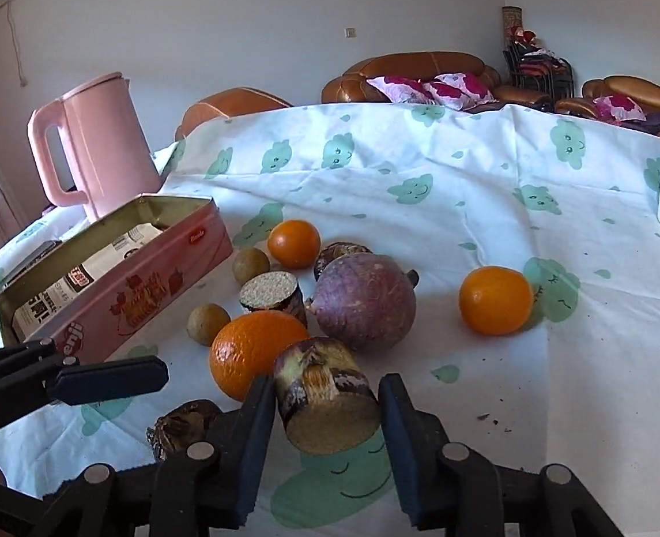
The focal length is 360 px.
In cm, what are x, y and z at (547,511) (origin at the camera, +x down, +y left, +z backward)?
(4.9, -4.6, -5.0)

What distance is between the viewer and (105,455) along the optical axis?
137 mm

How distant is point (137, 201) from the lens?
341mm

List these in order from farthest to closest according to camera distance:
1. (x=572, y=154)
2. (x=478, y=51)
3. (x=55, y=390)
(x=478, y=51)
(x=572, y=154)
(x=55, y=390)

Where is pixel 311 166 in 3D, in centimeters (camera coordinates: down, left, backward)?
(-12.7, 2.3, -43.0)

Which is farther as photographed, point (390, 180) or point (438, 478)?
point (390, 180)

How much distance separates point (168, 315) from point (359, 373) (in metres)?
0.169

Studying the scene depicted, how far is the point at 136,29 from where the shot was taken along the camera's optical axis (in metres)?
1.714

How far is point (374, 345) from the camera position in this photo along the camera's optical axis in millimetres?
154

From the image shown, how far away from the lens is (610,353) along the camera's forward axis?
138 mm

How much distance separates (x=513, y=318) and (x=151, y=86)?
2565 mm

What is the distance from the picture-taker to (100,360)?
0.198m

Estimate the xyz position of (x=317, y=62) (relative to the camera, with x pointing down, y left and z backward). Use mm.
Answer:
(-1665, 95, -2503)

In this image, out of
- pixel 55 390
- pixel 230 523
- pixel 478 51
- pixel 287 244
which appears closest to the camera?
pixel 230 523

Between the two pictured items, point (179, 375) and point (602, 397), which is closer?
point (602, 397)

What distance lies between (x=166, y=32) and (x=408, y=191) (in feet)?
8.118

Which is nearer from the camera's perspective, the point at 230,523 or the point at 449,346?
the point at 230,523

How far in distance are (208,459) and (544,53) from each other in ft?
14.336

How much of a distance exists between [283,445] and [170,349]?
10.3cm

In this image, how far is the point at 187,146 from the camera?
534 mm

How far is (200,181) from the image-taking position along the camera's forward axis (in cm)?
45.4

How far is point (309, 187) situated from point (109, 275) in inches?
9.09

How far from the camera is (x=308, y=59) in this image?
2463 mm
